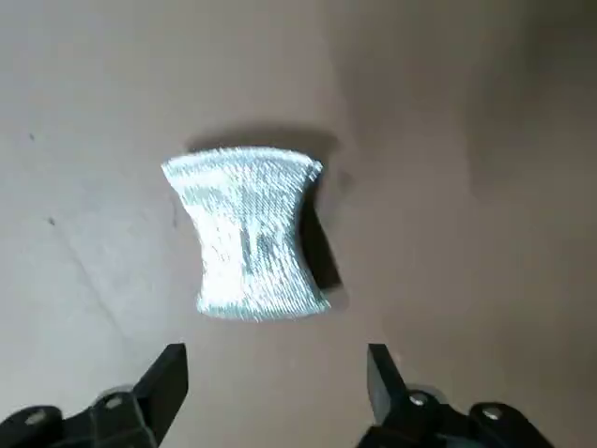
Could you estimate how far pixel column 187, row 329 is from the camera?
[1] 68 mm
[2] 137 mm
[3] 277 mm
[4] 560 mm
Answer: 3
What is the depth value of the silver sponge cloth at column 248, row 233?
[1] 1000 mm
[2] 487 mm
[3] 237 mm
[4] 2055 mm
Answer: 3
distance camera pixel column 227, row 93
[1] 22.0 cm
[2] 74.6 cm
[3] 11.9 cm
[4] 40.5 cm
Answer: 1
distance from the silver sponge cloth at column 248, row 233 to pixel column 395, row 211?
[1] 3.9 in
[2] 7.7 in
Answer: 1
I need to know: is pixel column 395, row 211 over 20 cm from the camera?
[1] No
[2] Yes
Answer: 2
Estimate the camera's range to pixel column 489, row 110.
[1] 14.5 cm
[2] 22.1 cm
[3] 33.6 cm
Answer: 2
